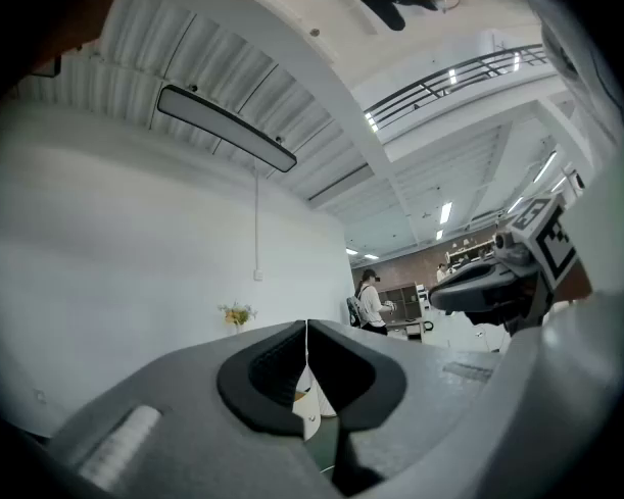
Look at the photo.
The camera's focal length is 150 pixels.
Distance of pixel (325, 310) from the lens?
Measured from the camera, pixel (325, 310) is 6.5 feet away.
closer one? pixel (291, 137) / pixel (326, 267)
In the depth comparison of pixel (291, 137) and pixel (326, 267), the closer one is pixel (291, 137).
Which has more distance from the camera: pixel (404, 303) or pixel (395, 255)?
Between pixel (395, 255) and pixel (404, 303), the one lying at greater depth is pixel (395, 255).
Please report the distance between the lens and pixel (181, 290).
In camera coordinates, pixel (181, 290) has a depth of 2.9 feet.
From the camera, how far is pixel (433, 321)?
The scene depth at pixel (433, 321) is 11.5 feet.
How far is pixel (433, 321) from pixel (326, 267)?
A string stretched from pixel (433, 321) to pixel (326, 267) would measure 12.7 feet.
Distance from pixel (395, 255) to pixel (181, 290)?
As the crow flies, pixel (181, 290) to pixel (395, 255) is 20.6 feet.
